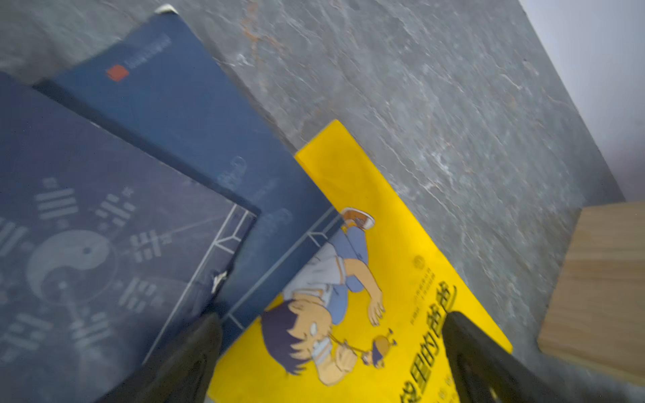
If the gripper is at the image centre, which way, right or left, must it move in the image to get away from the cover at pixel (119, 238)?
Right
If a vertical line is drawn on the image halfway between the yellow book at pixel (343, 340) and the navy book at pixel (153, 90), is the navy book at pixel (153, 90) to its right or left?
Left
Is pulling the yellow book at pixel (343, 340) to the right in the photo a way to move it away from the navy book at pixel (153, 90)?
Yes
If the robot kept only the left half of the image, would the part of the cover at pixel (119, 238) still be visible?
Yes
